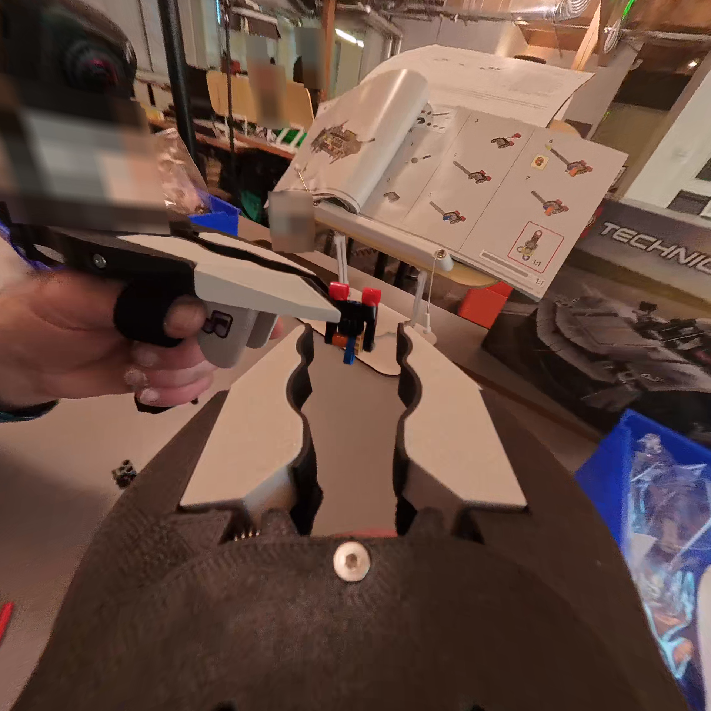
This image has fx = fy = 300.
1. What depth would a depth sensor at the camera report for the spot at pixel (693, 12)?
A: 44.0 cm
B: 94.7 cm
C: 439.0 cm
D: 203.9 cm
C
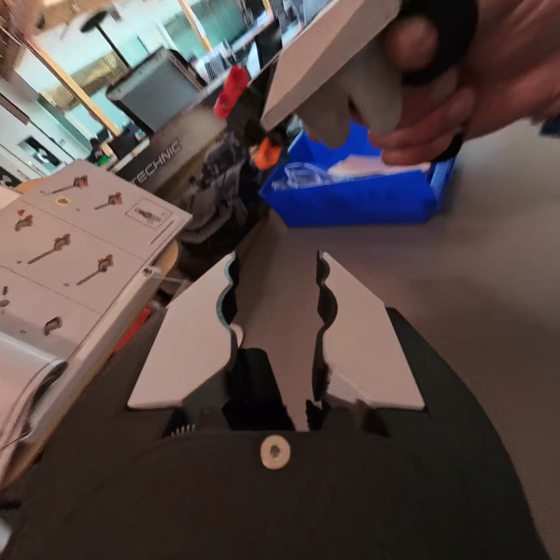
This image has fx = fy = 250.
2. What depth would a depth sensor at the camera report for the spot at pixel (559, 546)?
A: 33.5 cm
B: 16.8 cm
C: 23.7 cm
B
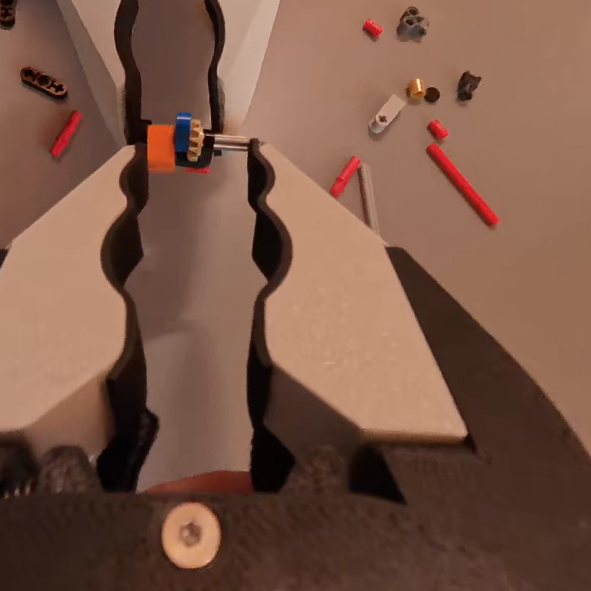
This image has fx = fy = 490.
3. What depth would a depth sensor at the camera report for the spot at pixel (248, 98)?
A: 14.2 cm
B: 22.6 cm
A
